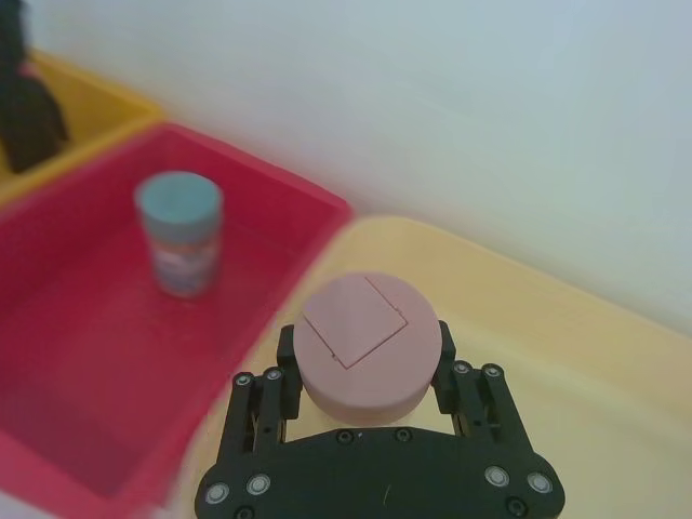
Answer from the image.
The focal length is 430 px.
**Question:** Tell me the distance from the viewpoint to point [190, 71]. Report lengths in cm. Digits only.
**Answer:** 35.7

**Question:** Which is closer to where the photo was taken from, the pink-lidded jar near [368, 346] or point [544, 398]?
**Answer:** pink-lidded jar near [368, 346]

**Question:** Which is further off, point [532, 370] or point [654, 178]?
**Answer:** point [532, 370]

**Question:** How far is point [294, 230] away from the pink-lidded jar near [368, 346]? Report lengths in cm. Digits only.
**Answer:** 21.3

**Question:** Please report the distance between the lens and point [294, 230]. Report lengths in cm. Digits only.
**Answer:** 34.8

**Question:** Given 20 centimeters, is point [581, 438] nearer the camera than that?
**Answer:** no

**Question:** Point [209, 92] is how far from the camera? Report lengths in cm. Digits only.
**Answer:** 36.2

